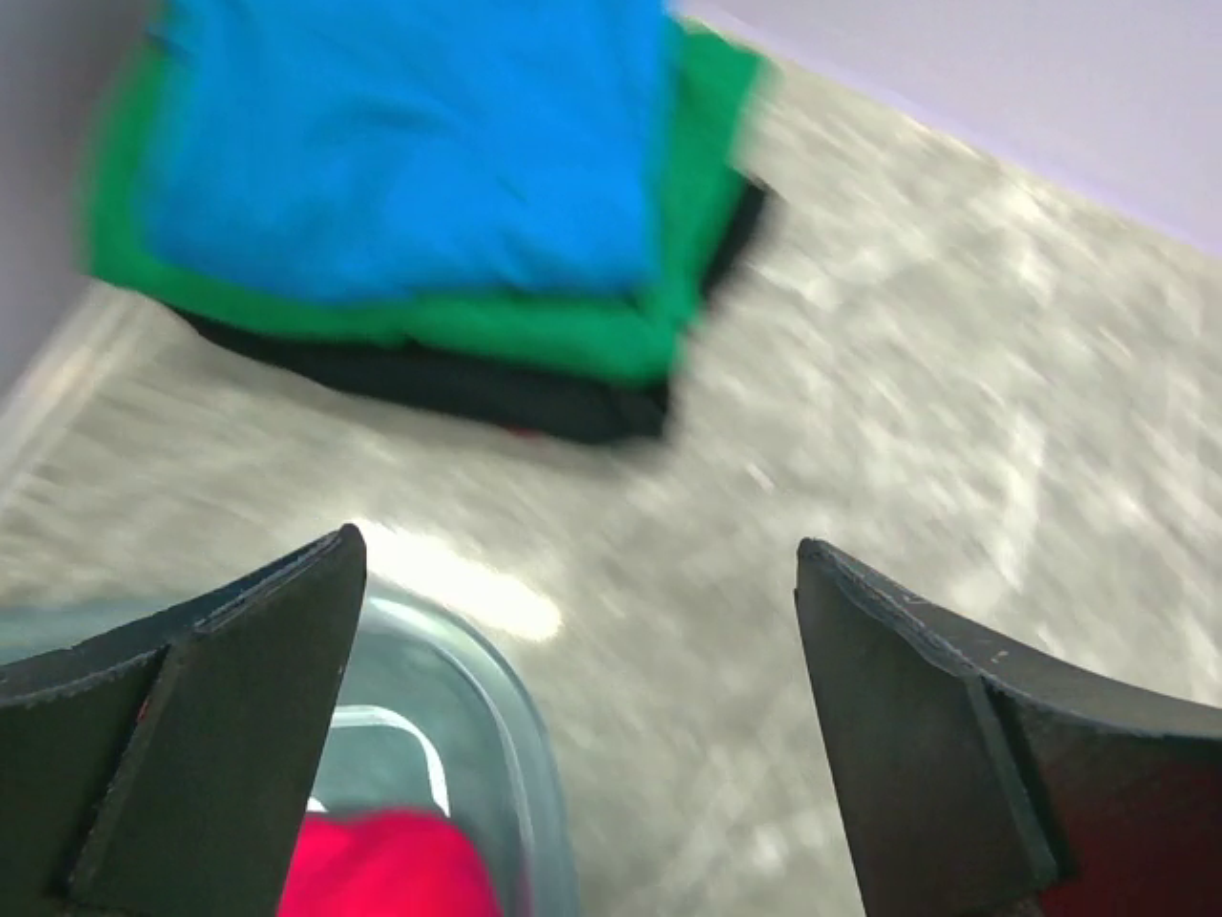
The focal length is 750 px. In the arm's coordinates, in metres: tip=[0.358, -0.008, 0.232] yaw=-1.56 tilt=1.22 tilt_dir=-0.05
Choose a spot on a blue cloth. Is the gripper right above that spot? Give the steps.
Blue cloth: pixel (354, 151)
Where the gripper would land: (518, 649)
Gap right in the image ≈ -0.077 m
Gap up in the image ≈ 0.168 m
Image right, in the arm's axes = (cos(yaw), sin(yaw)) = (cos(-1.56), sin(-1.56)) = (0.011, -1.000)
Image up, in the arm's axes = (-sin(yaw), cos(yaw)) = (1.000, 0.011)
Move = gap right × image right + gap up × image up = -0.077 × (0.011, -1.000) + 0.168 × (1.000, 0.011) = (0.167, 0.079) m
New position = tip + move = (0.358, -0.008) + (0.167, 0.079) = (0.525, 0.071) m
Length of the move = √(0.167² + 0.079²) = 0.185 m
Lined up (within 0.02 m)? 0.185 ≥ 0.02, so no
